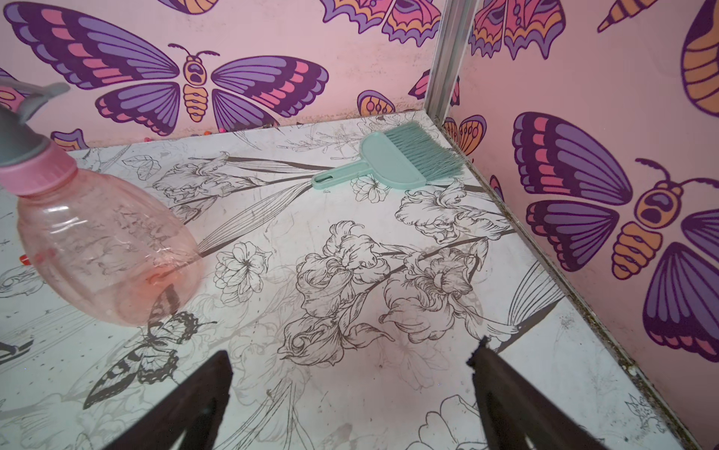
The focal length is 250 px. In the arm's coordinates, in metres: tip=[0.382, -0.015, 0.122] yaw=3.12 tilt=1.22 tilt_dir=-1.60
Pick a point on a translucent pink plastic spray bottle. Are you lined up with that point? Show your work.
Translucent pink plastic spray bottle: at (111, 249)
Spot straight below the gripper: (351, 416)
Gap right in the image: about -0.159 m
Gap up in the image: about 0.071 m
Image right, in the arm's axes = (cos(yaw), sin(yaw)) = (cos(3.12), sin(3.12)) = (-1.000, 0.022)
Image up, in the arm's axes = (-sin(yaw), cos(yaw)) = (-0.022, -1.000)
Move = gap right * image right + gap up * image up = -0.159 * (-1.000, 0.022) + 0.071 * (-0.022, -1.000) = (0.157, -0.074) m
Target = tip + move = (0.382, -0.015) + (0.157, -0.074) = (0.539, -0.089) m
Distance to move = sqrt(0.157^2 + (-0.074)^2) = 0.174 m
Lined up (within 0.02 m)? 0.174 >= 0.02, so no
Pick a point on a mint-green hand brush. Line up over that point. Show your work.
Mint-green hand brush: at (405, 160)
Spot straight below the gripper: (351, 416)
Gap right in the image: about 0.070 m
Gap up in the image: about 0.261 m
Image right, in the arm's axes = (cos(yaw), sin(yaw)) = (cos(3.12), sin(3.12)) = (-1.000, 0.022)
Image up, in the arm's axes = (-sin(yaw), cos(yaw)) = (-0.022, -1.000)
Move = gap right * image right + gap up * image up = 0.070 * (-1.000, 0.022) + 0.261 * (-0.022, -1.000) = (-0.076, -0.259) m
Target = tip + move = (0.382, -0.015) + (-0.076, -0.259) = (0.306, -0.274) m
Distance to move = sqrt((-0.076)^2 + (-0.259)^2) = 0.270 m
Already lined up (within 0.02 m)? 0.270 >= 0.02, so no
